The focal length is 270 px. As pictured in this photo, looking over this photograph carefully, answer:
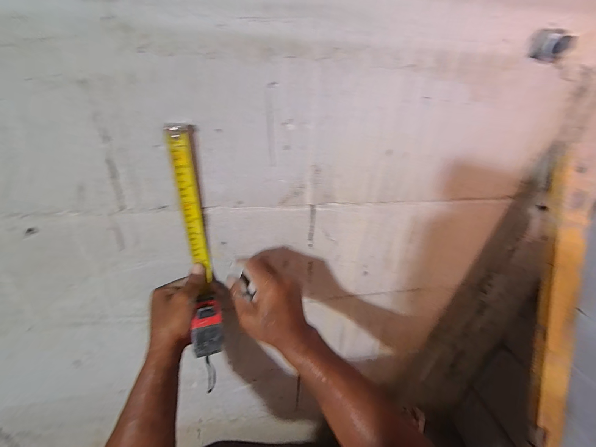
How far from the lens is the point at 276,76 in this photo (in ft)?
0.987

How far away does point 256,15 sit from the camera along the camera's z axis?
270mm

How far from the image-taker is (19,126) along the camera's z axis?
294 millimetres

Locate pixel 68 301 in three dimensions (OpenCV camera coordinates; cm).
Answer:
(-35.5, 12.1, 41.2)

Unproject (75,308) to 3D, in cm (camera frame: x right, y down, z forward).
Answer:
(-35.4, 13.6, 42.3)

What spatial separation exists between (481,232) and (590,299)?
243 millimetres

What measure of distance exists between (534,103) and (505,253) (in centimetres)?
28.9

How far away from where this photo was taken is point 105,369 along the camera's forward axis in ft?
1.660

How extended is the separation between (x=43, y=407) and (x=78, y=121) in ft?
1.914

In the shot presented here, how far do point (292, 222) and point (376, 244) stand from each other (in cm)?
15.5

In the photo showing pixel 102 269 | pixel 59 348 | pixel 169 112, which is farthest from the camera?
pixel 59 348

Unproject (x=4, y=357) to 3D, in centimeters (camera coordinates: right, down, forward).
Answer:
(-49.5, 22.6, 44.8)

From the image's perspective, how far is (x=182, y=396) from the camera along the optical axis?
566 mm

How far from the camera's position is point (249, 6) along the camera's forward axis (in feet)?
0.872

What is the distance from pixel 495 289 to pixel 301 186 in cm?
49.7

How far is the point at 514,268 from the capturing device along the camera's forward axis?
21.15 inches

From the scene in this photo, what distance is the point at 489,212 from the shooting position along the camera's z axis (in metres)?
0.462

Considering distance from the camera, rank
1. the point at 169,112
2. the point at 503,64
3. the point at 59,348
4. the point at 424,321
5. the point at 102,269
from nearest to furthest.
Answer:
the point at 169,112 < the point at 503,64 < the point at 102,269 < the point at 59,348 < the point at 424,321

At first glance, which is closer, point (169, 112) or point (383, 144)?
point (169, 112)

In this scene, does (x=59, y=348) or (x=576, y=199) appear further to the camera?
(x=59, y=348)

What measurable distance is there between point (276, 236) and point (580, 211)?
18.43 inches

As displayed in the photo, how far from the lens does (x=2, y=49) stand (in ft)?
0.827

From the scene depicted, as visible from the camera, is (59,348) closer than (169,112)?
No
